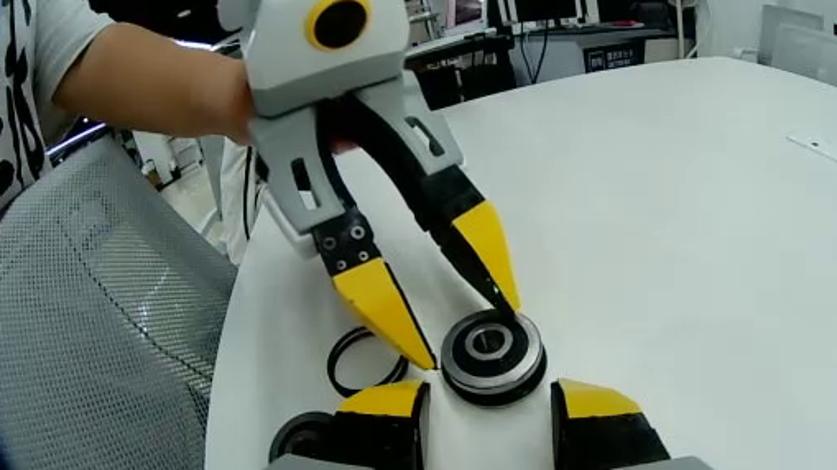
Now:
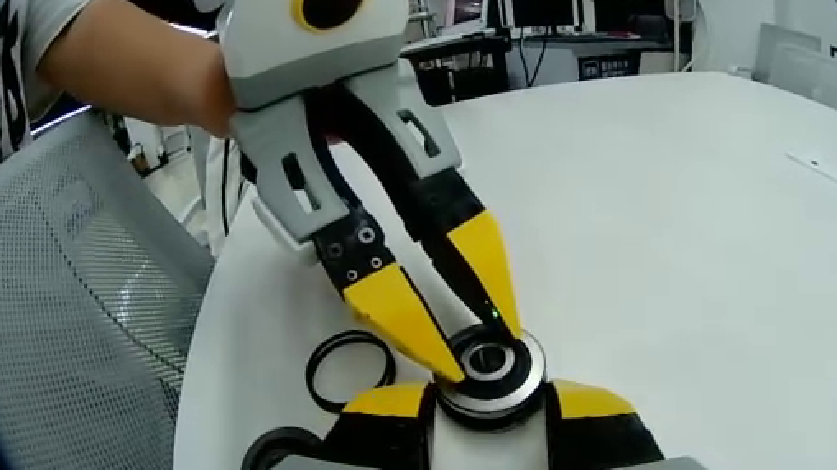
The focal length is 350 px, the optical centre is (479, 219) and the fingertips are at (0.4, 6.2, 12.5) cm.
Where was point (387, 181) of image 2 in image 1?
[398, 179]
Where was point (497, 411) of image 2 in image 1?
[498, 386]
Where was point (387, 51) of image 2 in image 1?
[391, 66]
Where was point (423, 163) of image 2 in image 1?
[429, 162]
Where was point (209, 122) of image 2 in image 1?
[233, 130]
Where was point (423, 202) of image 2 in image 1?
[431, 196]
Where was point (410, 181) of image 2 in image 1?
[419, 178]
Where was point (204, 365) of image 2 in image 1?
[233, 364]
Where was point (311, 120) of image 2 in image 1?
[320, 129]
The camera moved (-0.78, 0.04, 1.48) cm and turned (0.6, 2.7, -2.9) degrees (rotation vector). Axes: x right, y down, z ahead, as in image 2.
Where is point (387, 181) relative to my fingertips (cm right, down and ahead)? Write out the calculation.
Match in image 1: (398, 179)
Lens distortion: small
With the camera's turn undone = (398, 179) rotated by (-0.6, -2.7, 2.9) degrees = (383, 178)
Disparity in x = 383 - 387 = -4 px, too small to triangulate
Depth ≈ 15.1 cm
Right of the camera = (x - centre x) * depth / focal length = (387 - 479) * 15.1 / 350 = -4.0 cm
Down from the camera = (y - centre y) * depth / focal length = (181 - 219) * 15.1 / 350 = -1.6 cm
From the fingertips = (right, down, depth) - fingertips = (-4.0, -1.6, 15.1) - (0.4, 6.2, 12.5) = (-4.4, -7.8, 2.6) cm
Between the fingers? no
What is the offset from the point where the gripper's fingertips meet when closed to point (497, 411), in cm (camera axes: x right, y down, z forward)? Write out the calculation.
Match in image 1: (498, 386)
Lens distortion: large, but it has little effect on this depth
With the camera's turn undone = (498, 386) rotated by (-0.6, -2.7, 2.9) degrees = (473, 391)
Disparity in x = 473 - 497 = -24 px
Pixels from centre = 473 - 479 = -6 px
Depth = (focal length * move right - pixels from centre * move ahead) / disparity = (350 * (-0.78) - (-6) * 1.48) / (-24) = (-273 - (-8.88)) / (-24) = -264.12 / (-24) = 11.0 cm
Right of the camera ≈ 0.6 cm
Down from the camera ≈ 6.8 cm
From the fingertips = (right, down, depth) - fingertips = (0.6, 6.8, 11.0) - (0.4, 6.2, 12.5) = (0.2, 0.6, -1.5) cm
Between the fingers? yes
